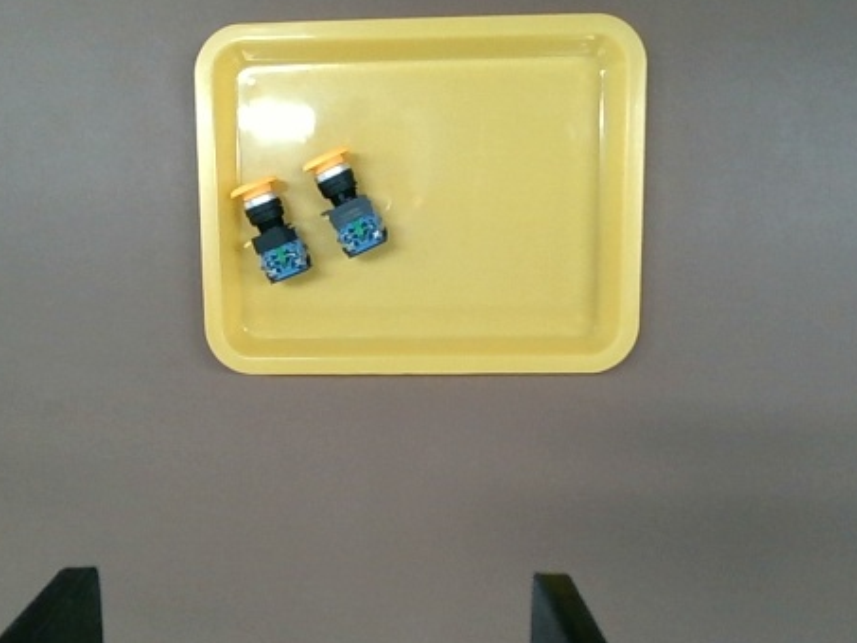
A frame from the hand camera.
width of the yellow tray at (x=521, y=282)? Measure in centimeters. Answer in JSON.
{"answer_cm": 33.5}
